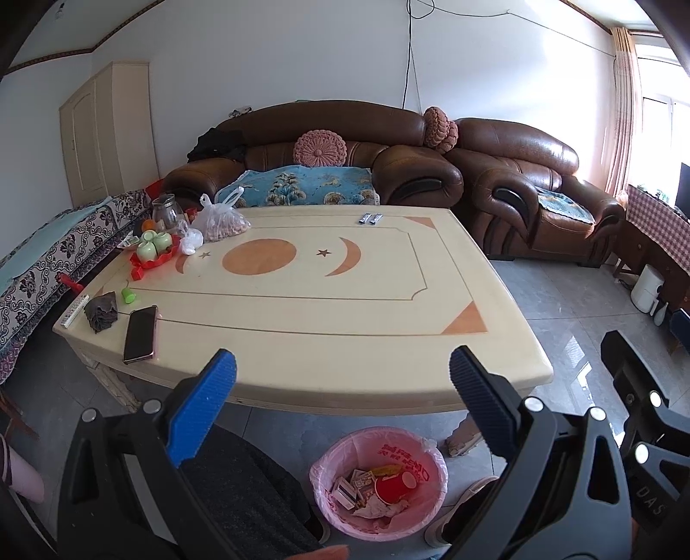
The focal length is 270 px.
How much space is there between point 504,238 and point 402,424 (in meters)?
1.29

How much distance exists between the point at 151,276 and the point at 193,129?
2.12 metres

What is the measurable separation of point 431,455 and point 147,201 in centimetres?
237.4

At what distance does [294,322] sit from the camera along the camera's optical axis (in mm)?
492

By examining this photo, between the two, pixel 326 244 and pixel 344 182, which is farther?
pixel 344 182

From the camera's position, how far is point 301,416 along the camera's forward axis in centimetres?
77.6

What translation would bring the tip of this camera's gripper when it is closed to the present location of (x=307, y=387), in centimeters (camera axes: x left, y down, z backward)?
(5.7, 13.2, -24.5)

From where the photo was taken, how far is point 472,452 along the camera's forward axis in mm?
627

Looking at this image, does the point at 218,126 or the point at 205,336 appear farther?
the point at 218,126

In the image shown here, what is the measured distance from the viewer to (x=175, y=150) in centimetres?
206.3

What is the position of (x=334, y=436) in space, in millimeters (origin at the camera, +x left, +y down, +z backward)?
(35, 495, -721)

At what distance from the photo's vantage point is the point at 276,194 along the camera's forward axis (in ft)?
4.53

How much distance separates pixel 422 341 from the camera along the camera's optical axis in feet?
1.47

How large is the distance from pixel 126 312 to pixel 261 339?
40.2 cm

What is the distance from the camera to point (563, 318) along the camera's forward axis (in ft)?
3.51

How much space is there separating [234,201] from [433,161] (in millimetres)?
1015

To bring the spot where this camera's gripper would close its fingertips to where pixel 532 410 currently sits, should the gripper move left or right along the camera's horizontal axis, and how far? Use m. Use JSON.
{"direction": "right", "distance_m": 0.062}

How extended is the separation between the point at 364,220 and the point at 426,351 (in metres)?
0.55

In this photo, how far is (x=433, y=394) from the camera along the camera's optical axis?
366 mm

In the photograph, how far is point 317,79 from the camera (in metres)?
1.69

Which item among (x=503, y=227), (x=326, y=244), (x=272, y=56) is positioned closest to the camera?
(x=326, y=244)

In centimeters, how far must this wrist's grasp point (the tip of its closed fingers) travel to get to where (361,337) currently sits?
33.7

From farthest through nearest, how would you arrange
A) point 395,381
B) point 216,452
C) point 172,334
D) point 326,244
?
point 326,244 → point 172,334 → point 395,381 → point 216,452

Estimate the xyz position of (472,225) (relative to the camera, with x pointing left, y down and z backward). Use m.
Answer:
(-0.762, -0.314, -1.447)

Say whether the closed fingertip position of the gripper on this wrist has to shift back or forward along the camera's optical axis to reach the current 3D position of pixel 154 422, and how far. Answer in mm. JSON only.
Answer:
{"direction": "back", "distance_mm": 71}

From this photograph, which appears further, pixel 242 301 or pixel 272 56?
pixel 272 56

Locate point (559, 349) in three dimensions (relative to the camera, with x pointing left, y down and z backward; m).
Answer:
(-1.009, 0.339, -0.912)
